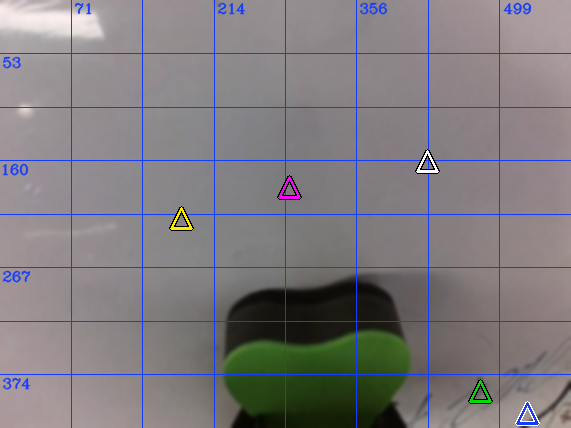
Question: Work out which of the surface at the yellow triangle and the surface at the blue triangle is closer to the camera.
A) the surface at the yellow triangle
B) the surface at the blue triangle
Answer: A

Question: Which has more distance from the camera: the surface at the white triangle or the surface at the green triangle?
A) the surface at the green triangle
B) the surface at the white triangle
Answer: A

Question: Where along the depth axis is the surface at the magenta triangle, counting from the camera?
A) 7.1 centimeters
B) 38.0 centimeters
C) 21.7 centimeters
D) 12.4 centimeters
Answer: A

